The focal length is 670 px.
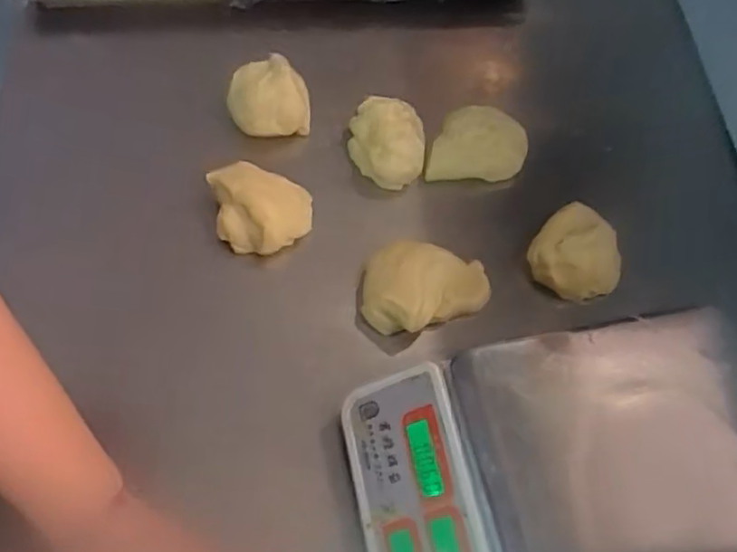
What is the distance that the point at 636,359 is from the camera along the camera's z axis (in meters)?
0.507

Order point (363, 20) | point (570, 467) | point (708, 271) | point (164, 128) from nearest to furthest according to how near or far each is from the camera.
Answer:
1. point (570, 467)
2. point (363, 20)
3. point (164, 128)
4. point (708, 271)

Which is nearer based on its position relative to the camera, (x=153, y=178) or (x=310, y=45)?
(x=310, y=45)

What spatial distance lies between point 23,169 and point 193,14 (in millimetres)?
383

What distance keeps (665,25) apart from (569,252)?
1.560 feet

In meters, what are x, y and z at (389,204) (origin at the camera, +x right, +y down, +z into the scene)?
(0.023, -0.078, 0.718)

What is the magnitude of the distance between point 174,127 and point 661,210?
778mm

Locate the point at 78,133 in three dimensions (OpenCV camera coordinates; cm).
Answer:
(-42.8, -21.0, 98.1)

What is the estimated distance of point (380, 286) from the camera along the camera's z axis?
2.033 feet

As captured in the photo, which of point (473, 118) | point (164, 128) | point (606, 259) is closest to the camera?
point (606, 259)

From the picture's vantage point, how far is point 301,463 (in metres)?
0.596

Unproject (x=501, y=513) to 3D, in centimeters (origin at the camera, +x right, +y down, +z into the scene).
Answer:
(9.5, 16.9, 47.4)

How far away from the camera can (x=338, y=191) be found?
0.730 metres

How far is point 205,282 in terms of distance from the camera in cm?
73.5

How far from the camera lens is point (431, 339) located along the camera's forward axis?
63.7cm

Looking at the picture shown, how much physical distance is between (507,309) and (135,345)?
15.14 inches

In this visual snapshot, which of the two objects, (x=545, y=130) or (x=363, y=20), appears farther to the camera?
(x=545, y=130)

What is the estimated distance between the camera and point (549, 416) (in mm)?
491

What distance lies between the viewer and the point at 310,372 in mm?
639

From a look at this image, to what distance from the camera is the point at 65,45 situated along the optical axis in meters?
0.873

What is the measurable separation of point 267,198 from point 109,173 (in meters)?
0.487

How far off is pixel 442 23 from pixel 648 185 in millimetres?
441

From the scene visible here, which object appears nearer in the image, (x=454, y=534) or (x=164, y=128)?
(x=454, y=534)
